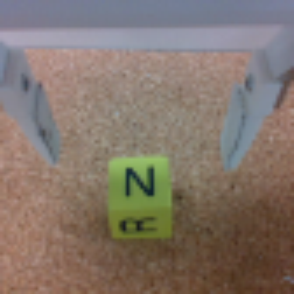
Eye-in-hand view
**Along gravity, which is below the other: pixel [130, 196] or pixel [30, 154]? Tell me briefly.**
Pixel [30, 154] is lower.

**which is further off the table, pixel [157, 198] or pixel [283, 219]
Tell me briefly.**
Pixel [157, 198] is higher.

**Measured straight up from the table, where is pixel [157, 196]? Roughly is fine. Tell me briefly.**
Its height is 0.03 m.

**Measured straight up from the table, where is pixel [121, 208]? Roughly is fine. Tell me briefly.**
It's 0.03 m up.

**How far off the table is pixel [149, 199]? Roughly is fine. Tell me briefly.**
It's 0.03 m up.

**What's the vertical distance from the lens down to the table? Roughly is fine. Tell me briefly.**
The camera is at 0.20 m.

